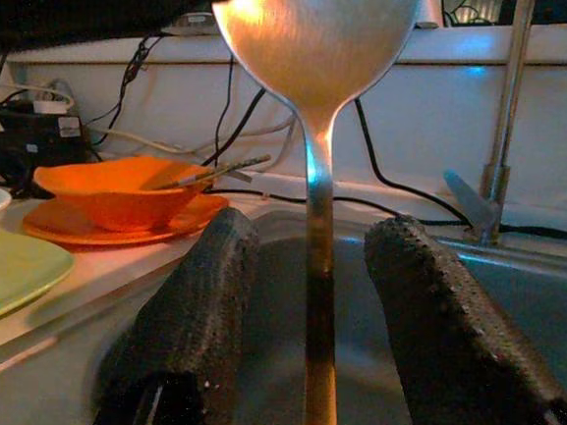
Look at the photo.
- camera proximity point column 454, row 161 vs the spoon bowl at column 319, row 27: the spoon bowl at column 319, row 27
- shallower of point column 215, row 205 and point column 88, row 325: point column 88, row 325
- foreground pick, point column 143, row 257 vs point column 297, row 79: point column 297, row 79
- closer to viewer point column 536, row 125 vs point column 84, row 333: point column 84, row 333
- point column 88, row 325 to the spoon bowl at column 319, row 27 straight line: 23.8 cm
